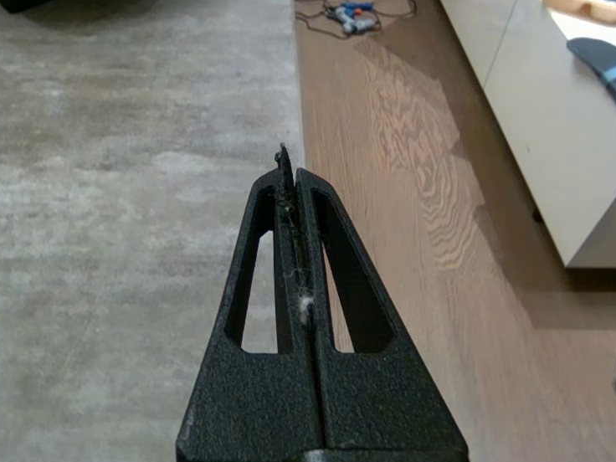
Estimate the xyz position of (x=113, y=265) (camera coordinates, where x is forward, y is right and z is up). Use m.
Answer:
(1.108, -0.413, -0.073)

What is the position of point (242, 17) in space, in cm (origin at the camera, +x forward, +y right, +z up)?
(179.1, -22.6, 71.9)

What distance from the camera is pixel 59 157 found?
1291 mm

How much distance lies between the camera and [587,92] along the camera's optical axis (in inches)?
38.94

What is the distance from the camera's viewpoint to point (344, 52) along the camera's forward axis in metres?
1.699

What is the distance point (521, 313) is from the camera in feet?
3.697

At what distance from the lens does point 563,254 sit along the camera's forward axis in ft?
3.560

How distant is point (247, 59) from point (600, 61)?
995 millimetres

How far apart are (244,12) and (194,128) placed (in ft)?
2.072

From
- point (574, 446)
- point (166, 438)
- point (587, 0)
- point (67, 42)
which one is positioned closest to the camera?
point (166, 438)

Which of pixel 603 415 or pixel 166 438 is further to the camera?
pixel 603 415

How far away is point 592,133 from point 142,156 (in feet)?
3.159

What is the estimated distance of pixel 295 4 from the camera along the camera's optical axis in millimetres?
1874

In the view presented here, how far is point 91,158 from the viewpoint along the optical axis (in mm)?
1302

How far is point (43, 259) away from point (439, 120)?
1068mm

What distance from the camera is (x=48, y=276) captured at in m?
1.072

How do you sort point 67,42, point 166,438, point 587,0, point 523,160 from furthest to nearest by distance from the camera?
point 67,42 → point 523,160 → point 587,0 → point 166,438

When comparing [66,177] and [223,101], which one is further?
[223,101]

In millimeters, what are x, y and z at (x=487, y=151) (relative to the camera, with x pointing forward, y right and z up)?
(1447, 453, 205)

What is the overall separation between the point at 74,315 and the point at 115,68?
854 mm

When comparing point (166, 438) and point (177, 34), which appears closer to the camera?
point (166, 438)

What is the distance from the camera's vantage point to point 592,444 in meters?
0.968

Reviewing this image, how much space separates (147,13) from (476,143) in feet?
3.751
